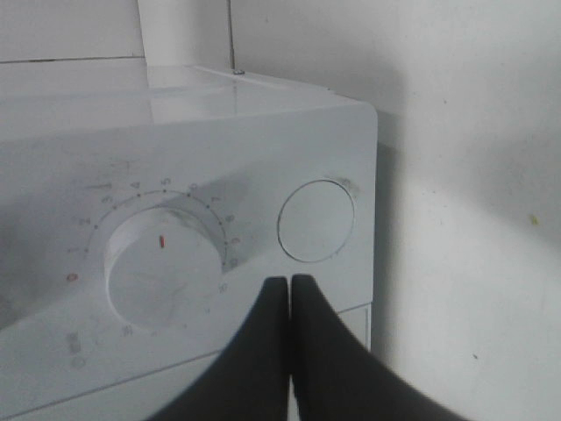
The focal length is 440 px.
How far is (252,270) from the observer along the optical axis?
171 millimetres

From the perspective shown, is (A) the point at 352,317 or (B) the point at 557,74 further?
(A) the point at 352,317

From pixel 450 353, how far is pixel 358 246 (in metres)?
0.055

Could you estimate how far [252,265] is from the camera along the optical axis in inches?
6.71

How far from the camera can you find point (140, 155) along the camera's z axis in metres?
0.143

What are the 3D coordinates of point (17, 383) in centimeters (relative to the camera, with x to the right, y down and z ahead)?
(-8.9, 6.4, 14.9)

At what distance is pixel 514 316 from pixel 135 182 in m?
0.133

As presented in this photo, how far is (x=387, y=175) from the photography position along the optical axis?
0.661 ft

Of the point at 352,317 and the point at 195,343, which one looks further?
the point at 352,317

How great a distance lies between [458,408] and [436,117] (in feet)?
0.378

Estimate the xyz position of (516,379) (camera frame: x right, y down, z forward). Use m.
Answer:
(0.079, 0.062, 0.148)

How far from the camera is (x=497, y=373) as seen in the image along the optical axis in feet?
0.511

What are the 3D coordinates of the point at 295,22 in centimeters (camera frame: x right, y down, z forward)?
(0.9, -10.4, 26.8)

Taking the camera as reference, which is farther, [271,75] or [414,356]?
[271,75]

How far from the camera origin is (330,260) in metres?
0.185

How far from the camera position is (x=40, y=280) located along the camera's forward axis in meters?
0.141

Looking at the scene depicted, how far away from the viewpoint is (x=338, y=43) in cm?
22.7

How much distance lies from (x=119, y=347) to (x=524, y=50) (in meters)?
0.167

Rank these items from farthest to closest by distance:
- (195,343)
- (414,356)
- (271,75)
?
(271,75)
(414,356)
(195,343)

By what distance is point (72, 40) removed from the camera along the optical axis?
833 mm

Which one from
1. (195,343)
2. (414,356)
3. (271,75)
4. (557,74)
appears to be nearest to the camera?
(557,74)

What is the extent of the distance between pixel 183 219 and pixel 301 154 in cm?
5.1

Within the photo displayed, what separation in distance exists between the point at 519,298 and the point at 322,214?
0.242 ft
